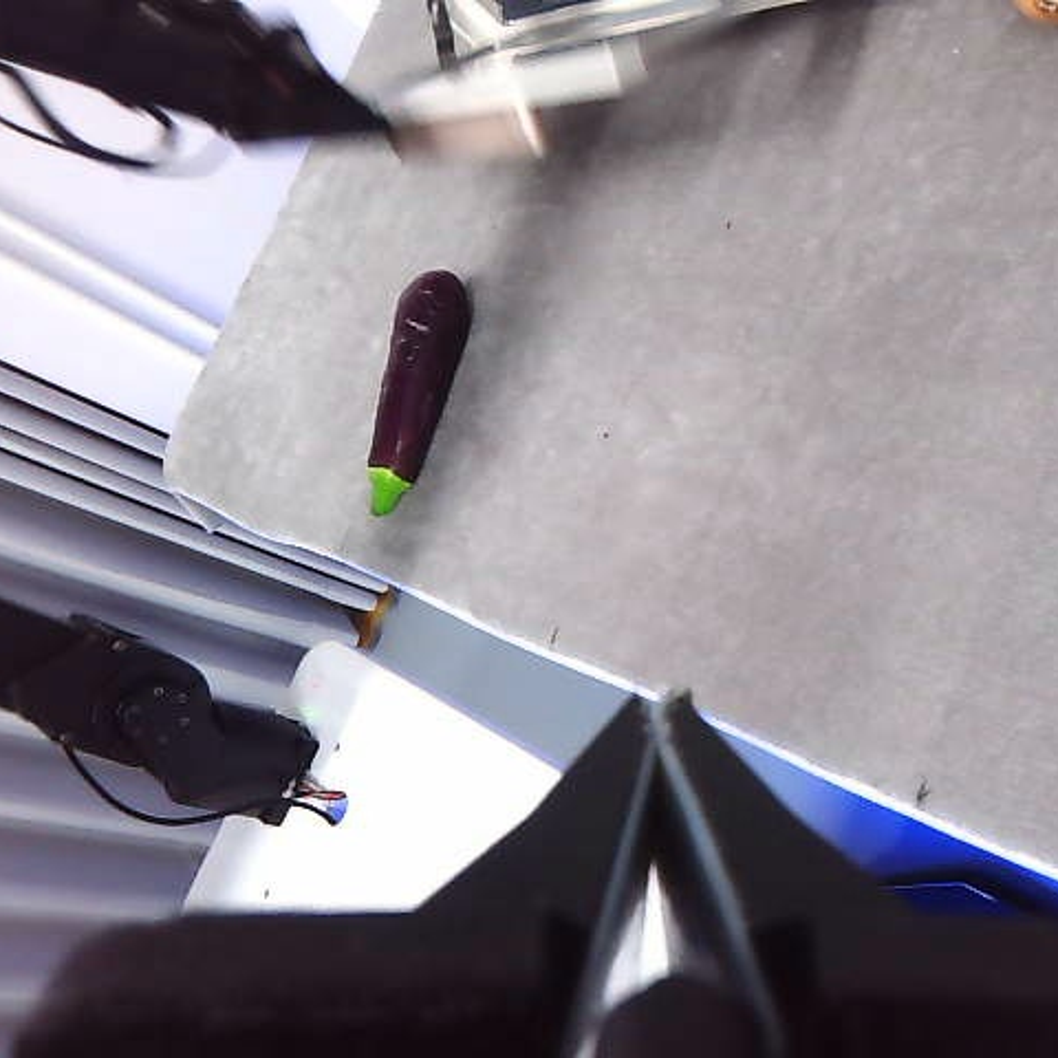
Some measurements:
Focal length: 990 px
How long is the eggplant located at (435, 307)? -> 16.0 cm
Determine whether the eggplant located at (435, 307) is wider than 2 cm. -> yes
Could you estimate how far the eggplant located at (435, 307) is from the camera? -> 65.5 cm
